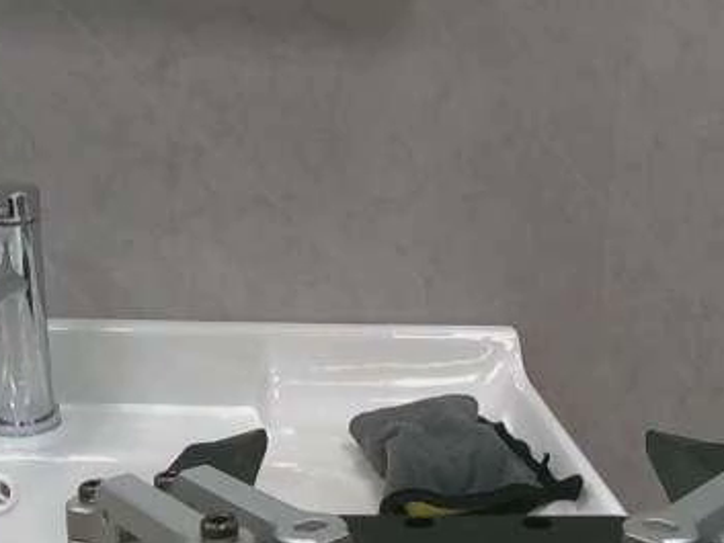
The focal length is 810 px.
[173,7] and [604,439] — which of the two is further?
[604,439]

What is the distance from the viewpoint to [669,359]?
0.73m

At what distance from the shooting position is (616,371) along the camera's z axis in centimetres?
72.9

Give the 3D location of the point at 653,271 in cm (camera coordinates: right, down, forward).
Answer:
(26.5, 0.0, 70.9)

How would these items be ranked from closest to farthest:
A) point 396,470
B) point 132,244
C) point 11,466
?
point 396,470
point 11,466
point 132,244

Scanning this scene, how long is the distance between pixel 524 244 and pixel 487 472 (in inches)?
9.98

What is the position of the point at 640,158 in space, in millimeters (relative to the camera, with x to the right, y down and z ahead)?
(245, -99, 686)

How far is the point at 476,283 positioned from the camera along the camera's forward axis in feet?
2.31

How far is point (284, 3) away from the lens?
0.64 metres

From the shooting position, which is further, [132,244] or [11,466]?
[132,244]

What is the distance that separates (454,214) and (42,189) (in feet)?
1.12

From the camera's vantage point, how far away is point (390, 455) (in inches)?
20.44

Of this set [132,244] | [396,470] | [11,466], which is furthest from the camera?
[132,244]

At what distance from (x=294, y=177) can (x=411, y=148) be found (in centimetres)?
10.1

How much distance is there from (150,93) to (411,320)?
0.949ft

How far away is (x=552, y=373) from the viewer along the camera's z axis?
726mm

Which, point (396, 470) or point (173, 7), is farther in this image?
point (173, 7)

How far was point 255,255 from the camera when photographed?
68.6 cm

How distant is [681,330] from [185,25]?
51.1cm

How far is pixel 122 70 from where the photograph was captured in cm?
64.8

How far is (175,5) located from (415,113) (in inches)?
8.26

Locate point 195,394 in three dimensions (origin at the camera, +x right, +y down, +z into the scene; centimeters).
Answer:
(-13.8, 10.3, 67.8)

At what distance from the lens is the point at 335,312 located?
2.301 ft
